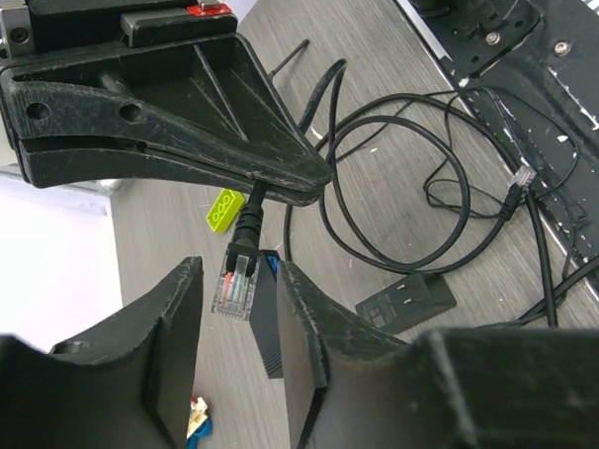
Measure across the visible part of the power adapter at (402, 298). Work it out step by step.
Real size ≈ 3.8 cm
Edge pixels: (395, 283), (415, 325)
Size in the image = √((415 − 395)² + (325 − 283)²) = 47 px
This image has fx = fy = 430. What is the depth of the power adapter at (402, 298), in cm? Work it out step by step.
Depth = focal length × real size ÷ size in the image = 430 × 3.8 ÷ 47 = 34.8 cm
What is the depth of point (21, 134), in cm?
15.5
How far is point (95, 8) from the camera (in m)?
0.161
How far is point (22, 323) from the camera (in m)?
0.752
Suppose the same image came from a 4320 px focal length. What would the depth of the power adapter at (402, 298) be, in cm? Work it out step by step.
Depth = focal length × real size ÷ size in the image = 4320 × 3.8 ÷ 47 = 349.3 cm
